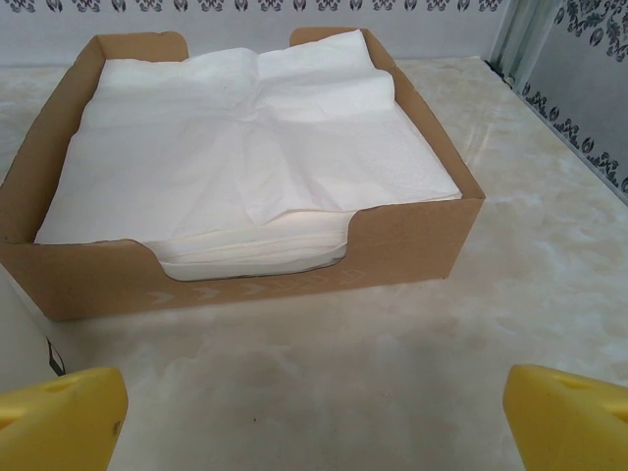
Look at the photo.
From where this photo was taken, how far away is point (411, 120)?
A. 0.238 metres B. 0.066 metres C. 0.035 metres D. 0.125 metres
A.
Which one is less deep in the scene, the cardboard tray at (412, 244) or the table at (550, 244)?
A. the cardboard tray B. the table
A.
Determine the distance from the cardboard tray at (412, 244) to point (268, 153).
A. 0.019 metres B. 0.200 metres C. 0.041 metres D. 0.091 metres
D.
Give me the direct distance from the table at (550, 244) to point (51, 365).
A. 0.059 metres B. 0.124 metres C. 0.260 metres D. 0.028 metres
C.
distance from point (434, 373) to point (99, 75)?
A. 0.289 metres B. 0.145 metres
A.
